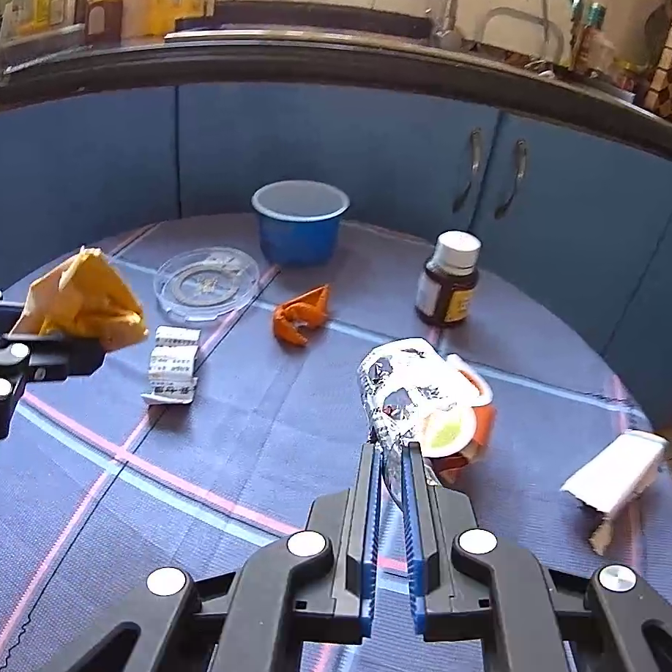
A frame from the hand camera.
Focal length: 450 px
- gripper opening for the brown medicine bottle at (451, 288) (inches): 1.6
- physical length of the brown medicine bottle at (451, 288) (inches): 3.1
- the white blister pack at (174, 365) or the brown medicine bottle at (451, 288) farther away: brown medicine bottle
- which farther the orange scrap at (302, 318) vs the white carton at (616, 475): orange scrap
